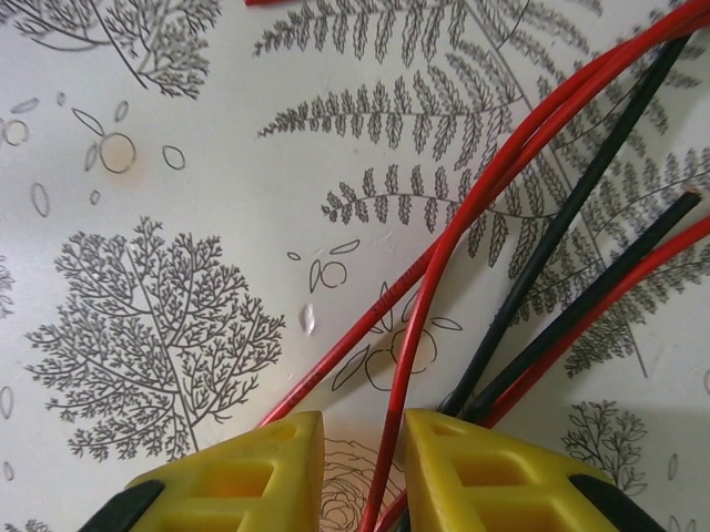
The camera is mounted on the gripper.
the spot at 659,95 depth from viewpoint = 8.9 cm
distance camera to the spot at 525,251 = 9.3 cm
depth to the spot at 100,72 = 9.8 cm
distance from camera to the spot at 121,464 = 10.5 cm
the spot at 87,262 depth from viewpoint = 10.2 cm
